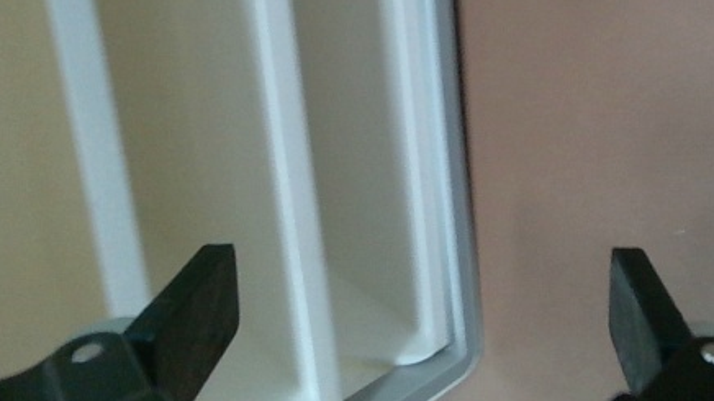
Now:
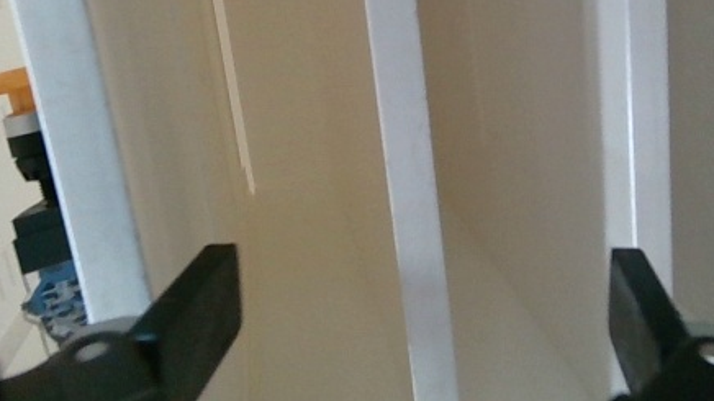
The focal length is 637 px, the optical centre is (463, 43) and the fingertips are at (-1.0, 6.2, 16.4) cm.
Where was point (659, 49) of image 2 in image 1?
[294, 104]
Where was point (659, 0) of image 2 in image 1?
[292, 72]
